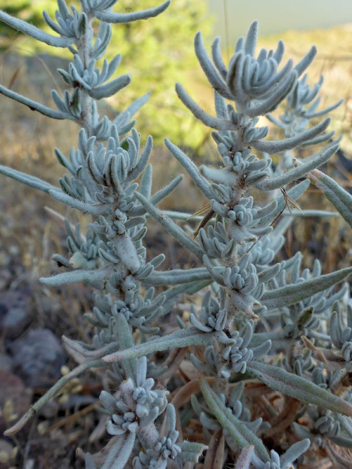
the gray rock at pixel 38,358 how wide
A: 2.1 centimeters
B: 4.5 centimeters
B

